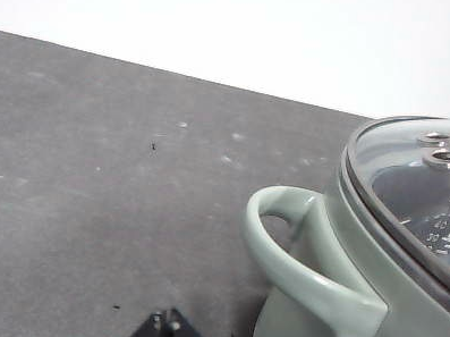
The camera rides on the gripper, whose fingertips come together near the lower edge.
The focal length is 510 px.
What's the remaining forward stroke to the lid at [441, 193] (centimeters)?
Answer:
Looks like 14.9 centimeters.
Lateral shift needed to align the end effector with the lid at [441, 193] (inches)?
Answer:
Maybe 5.8 inches to the right.
